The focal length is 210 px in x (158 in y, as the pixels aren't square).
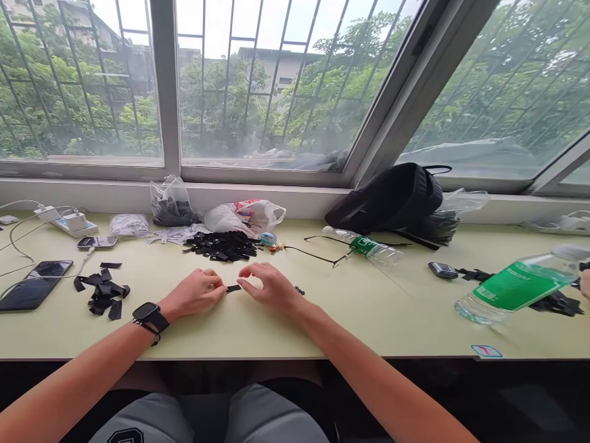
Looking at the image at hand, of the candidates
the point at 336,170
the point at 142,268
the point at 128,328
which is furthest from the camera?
the point at 336,170

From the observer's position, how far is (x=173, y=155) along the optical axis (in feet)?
2.014

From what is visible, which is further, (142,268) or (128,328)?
(142,268)

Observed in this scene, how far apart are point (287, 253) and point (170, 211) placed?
37.6cm

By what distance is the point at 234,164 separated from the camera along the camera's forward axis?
0.972 m

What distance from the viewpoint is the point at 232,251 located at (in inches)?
21.86

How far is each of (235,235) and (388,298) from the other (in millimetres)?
410

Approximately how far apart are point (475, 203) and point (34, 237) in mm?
1293

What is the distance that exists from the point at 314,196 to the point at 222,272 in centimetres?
59.0

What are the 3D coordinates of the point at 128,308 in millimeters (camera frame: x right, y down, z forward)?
(-302, 221, 316)

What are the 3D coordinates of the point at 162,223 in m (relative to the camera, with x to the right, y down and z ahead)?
(-0.411, 0.007, 0.587)

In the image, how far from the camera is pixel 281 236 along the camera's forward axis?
72.4 cm

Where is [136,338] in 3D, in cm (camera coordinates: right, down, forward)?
(-22.0, 22.7, 24.5)

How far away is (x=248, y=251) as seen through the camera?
0.581 meters

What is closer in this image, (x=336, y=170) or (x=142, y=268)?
(x=142, y=268)

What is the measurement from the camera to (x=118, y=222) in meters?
0.505

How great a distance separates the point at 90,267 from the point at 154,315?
0.872 feet

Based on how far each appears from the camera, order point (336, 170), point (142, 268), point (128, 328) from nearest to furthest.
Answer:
point (128, 328) < point (142, 268) < point (336, 170)

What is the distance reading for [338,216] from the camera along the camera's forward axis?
0.794 meters

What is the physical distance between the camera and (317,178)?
0.918m

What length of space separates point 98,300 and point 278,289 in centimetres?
33.9

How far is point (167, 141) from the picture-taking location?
0.583m
